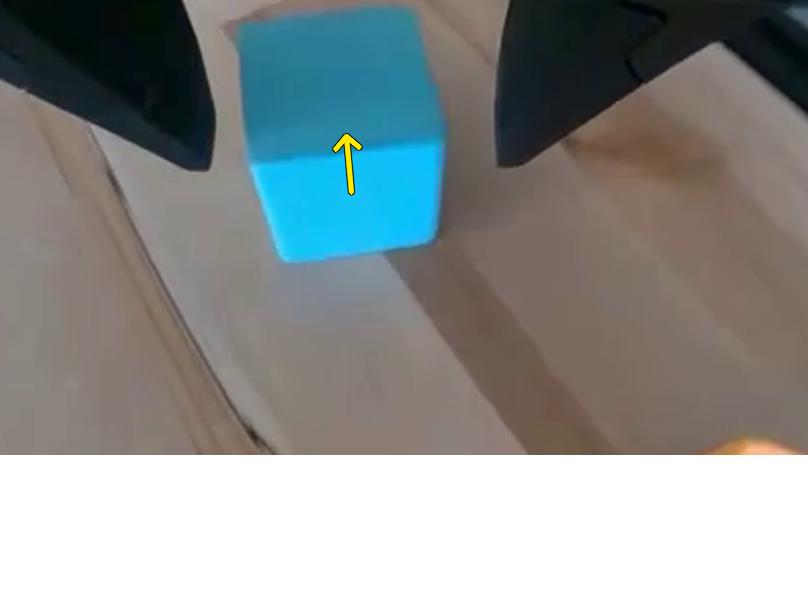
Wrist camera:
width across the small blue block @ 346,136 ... 2.9 cm
